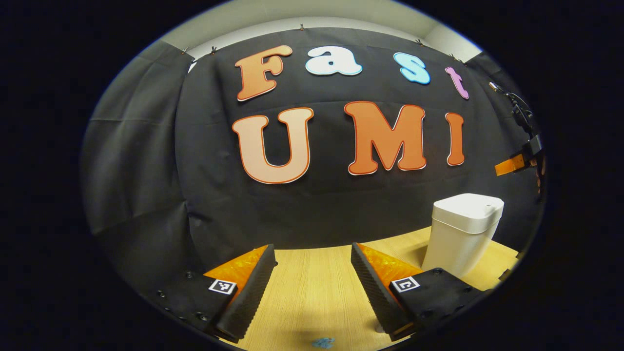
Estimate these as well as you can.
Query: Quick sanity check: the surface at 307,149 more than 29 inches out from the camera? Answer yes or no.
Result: No
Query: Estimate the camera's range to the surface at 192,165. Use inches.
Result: I'd say 20.3 inches.
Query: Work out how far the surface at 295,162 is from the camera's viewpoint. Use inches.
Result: It's about 22.1 inches away.
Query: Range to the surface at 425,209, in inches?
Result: The depth is 21.8 inches.
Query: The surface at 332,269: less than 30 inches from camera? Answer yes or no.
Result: Yes
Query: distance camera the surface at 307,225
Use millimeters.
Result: Roughly 614 millimeters from the viewpoint.
